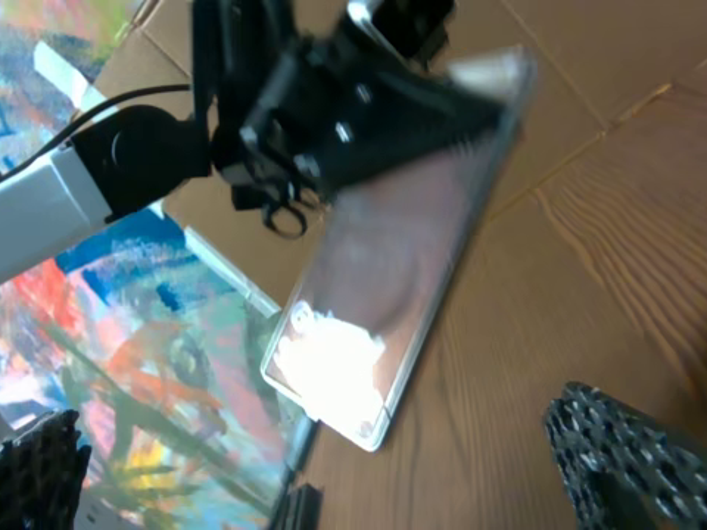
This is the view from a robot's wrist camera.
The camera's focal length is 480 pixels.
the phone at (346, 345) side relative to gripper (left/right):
Right.
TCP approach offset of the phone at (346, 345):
94 millimeters.
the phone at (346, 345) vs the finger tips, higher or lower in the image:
Higher.
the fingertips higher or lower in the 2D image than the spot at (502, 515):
Higher.
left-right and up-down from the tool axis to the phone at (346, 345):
20 millimeters right, then 42 millimeters down.
